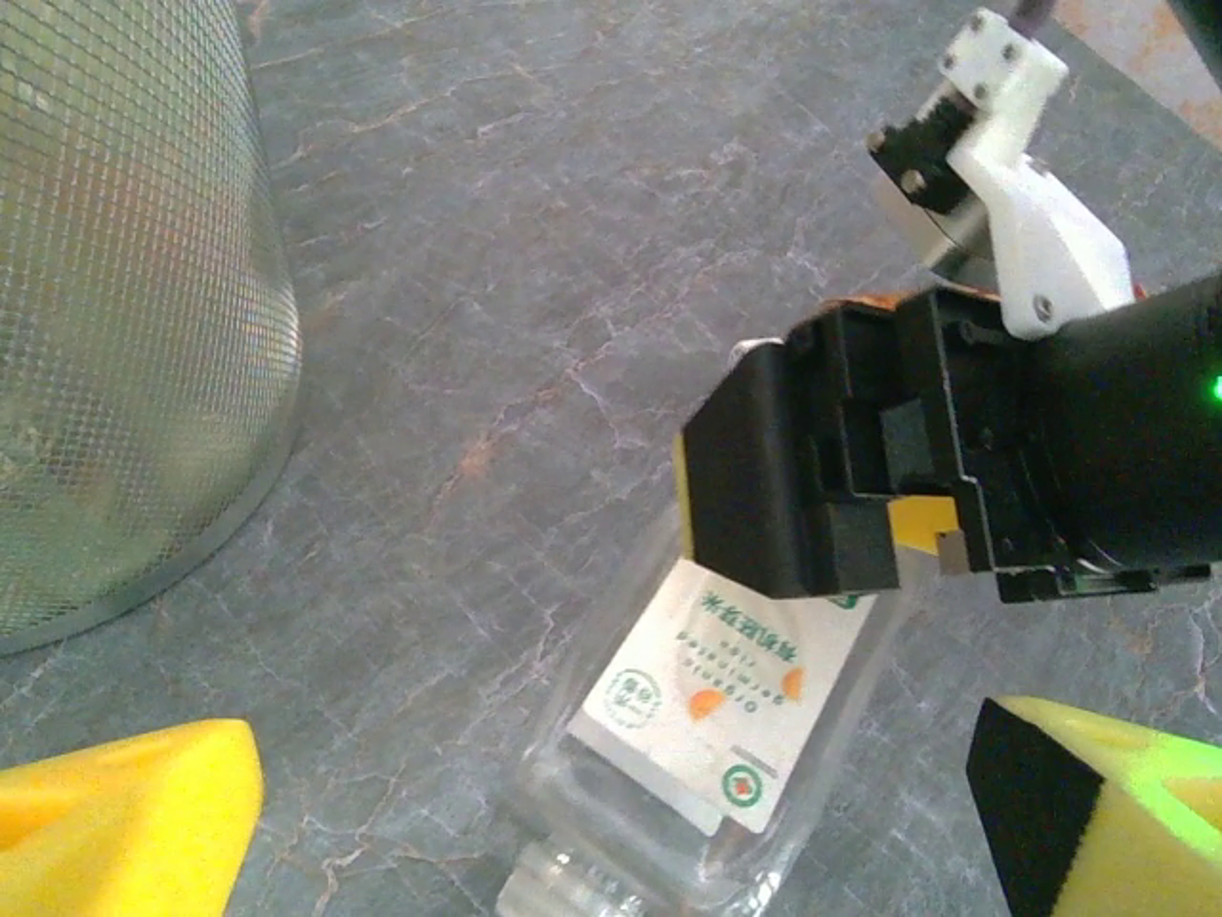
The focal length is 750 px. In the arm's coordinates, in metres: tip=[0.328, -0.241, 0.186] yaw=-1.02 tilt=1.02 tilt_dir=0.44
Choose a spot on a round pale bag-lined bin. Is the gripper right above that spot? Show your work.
Round pale bag-lined bin: at (149, 344)
Where the gripper would land: (522, 852)
Gap right in the picture ≈ -0.109 m
Gap up in the picture ≈ 0.104 m
Picture right, in the arm's axes = (cos(yaw), sin(yaw)) = (cos(-1.02), sin(-1.02)) = (0.523, -0.852)
Picture up, in the arm's axes = (-sin(yaw), cos(yaw)) = (0.852, 0.523)
Move = gap right · picture right + gap up · picture up = -0.109 · (0.523, -0.852) + 0.104 · (0.852, 0.523) = (0.032, 0.147) m
Target = tip + move = (0.328, -0.241) + (0.032, 0.147) = (0.360, -0.094) m
Distance to move = √(0.032² + 0.147²) = 0.150 m
Lined up (within 0.02 m)? 0.150 ≥ 0.02, so no
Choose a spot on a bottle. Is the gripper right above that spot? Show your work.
Bottle: at (676, 772)
Where the gripper would land: (522, 852)
Gap right in the picture ≈ 0.038 m
Gap up in the picture ≈ 0.016 m
Picture right, in the arm's axes = (cos(yaw), sin(yaw)) = (cos(-1.02), sin(-1.02)) = (0.523, -0.852)
Picture up, in the arm's axes = (-sin(yaw), cos(yaw)) = (0.852, 0.523)
Move = gap right · picture right + gap up · picture up = 0.038 · (0.523, -0.852) + 0.016 · (0.852, 0.523) = (0.034, -0.024) m
Target = tip + move = (0.328, -0.241) + (0.034, -0.024) = (0.362, -0.265) m
Distance to move = √(0.034² + (-0.024)²) = 0.042 m
Lined up (within 0.02 m)? 0.042 ≥ 0.02, so no
